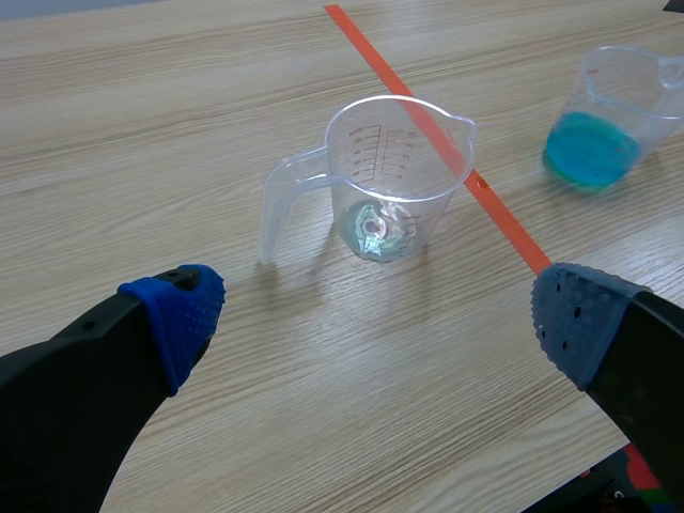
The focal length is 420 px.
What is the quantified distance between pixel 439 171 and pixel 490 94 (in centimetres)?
20.0

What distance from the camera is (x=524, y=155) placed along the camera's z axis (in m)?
0.393

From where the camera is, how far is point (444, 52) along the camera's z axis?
1.557 feet

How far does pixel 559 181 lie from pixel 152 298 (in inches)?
15.10

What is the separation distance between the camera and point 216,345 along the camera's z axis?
272mm

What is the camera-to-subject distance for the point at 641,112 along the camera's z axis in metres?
0.303

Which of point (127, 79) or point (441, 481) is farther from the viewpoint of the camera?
point (127, 79)

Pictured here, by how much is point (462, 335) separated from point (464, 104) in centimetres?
25.6

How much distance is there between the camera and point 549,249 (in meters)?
0.337

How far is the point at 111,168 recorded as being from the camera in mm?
344

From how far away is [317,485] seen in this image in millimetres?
235

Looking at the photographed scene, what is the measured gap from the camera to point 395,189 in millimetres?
345

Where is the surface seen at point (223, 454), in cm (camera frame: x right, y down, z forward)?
(-7.0, 10.9, 23.9)

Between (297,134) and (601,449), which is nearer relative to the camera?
(601,449)

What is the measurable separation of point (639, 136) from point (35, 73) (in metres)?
0.536

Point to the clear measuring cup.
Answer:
(391,172)

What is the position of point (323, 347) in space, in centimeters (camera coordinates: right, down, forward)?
(-1.5, 5.5, 27.8)

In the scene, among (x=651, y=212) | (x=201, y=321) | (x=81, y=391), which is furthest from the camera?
(x=651, y=212)
